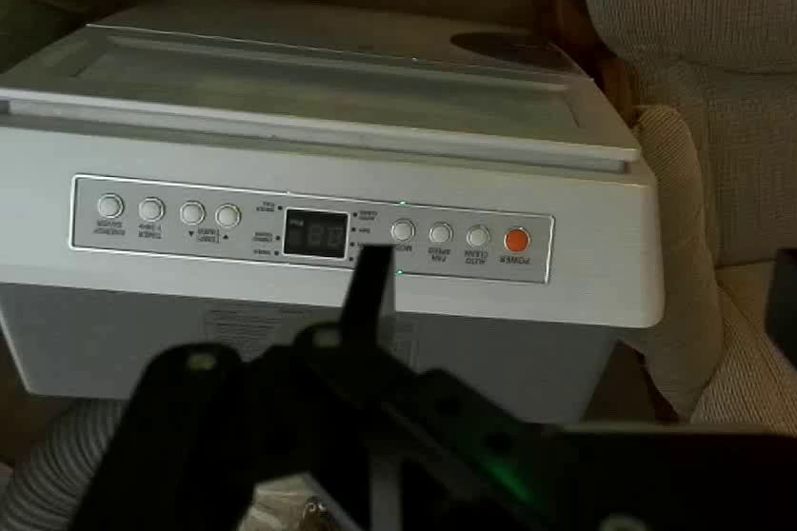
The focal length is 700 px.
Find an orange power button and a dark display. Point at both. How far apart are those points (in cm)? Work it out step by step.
Orange power button: pixel (516, 240), depth ≈ 47.4 cm
Dark display: pixel (316, 234), depth ≈ 46.2 cm
Difference across the image ≈ 13.3 cm
Depth difference = 47.4 - 46.2 = 1.2 cm
Straight-line distance = sqrt(difference across the image^2 + depth difference^2) = sqrt(13.3^2 + 1.2^2) = 13.4 cm
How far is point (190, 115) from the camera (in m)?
0.456
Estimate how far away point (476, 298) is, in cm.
47.6
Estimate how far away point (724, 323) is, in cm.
83.4
